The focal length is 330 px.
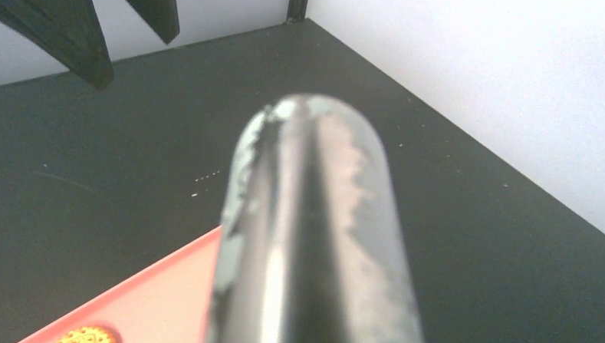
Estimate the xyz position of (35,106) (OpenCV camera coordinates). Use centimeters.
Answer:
(-33.2, -8.1, 41.2)

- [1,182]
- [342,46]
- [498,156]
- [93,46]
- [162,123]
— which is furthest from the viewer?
[342,46]

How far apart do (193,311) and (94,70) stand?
0.699ft

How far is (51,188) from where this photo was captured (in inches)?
13.40

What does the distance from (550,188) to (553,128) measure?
9.3 centimetres

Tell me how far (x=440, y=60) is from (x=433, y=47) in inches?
0.96

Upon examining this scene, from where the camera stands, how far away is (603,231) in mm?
453

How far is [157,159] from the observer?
0.388 m

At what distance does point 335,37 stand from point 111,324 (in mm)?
593

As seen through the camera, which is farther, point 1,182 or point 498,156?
point 498,156

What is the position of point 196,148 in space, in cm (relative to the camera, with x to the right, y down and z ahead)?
(-13.0, -2.8, 40.8)

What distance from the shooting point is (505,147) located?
20.22 inches

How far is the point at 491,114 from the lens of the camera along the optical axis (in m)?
0.510

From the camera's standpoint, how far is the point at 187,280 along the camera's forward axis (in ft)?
0.978

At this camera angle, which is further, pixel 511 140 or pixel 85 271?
pixel 511 140

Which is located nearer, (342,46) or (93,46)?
(93,46)

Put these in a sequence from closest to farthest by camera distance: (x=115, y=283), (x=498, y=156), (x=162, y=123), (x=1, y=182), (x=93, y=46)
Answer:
(x=93, y=46) → (x=115, y=283) → (x=1, y=182) → (x=162, y=123) → (x=498, y=156)

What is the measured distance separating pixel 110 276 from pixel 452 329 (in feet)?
1.042

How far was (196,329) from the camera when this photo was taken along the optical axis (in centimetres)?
27.3

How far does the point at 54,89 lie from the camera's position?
1.432 feet

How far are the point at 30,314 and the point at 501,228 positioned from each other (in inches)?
19.12

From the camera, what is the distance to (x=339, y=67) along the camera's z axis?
58.5 cm

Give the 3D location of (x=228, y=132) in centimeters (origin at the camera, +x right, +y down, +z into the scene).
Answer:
(-9.7, -5.1, 43.5)
